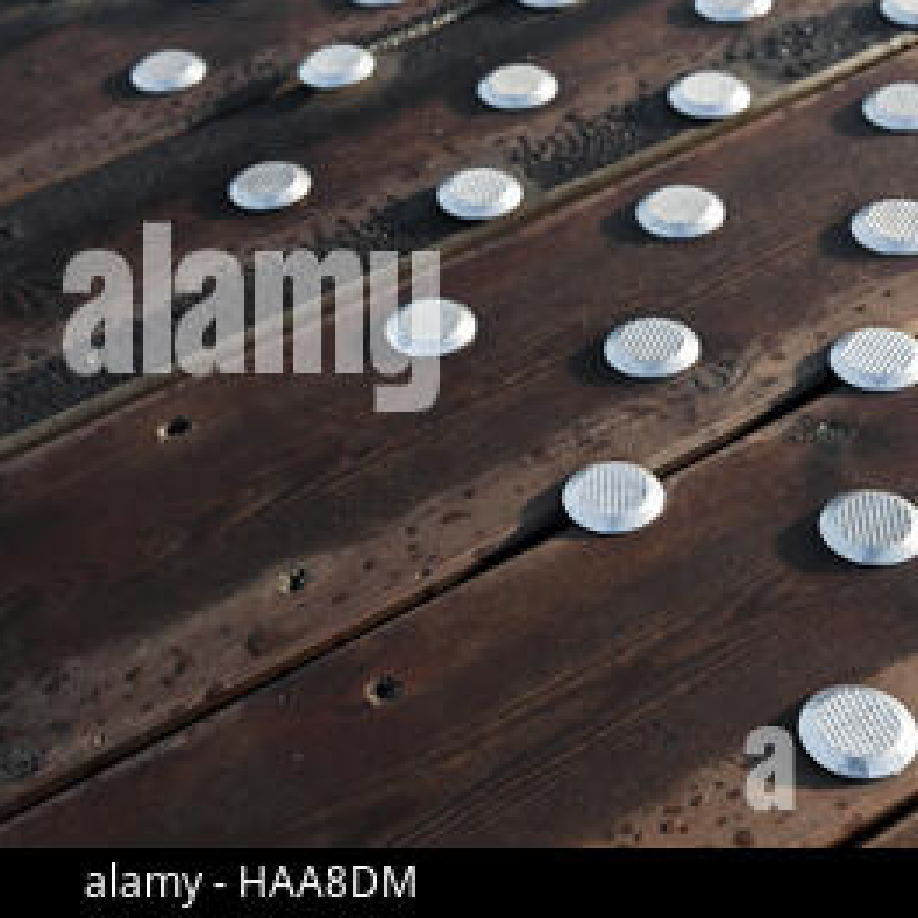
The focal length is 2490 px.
Operator: Tell me the distance from the viewpoint to the reflective stud disc @ (x=856, y=731).
a: 38.2 centimeters b: 71.0 centimeters
Robot: b
Operator: What's the depth to the point at (x=853, y=176)?
a: 91.4 centimeters b: 48.8 centimeters
Robot: a
Operator: How far is the reflective stud disc @ (x=856, y=731) to the point at (x=853, y=176)?
a: 55.2 centimeters b: 13.3 centimeters c: 112.3 centimeters d: 27.2 centimeters
Robot: d
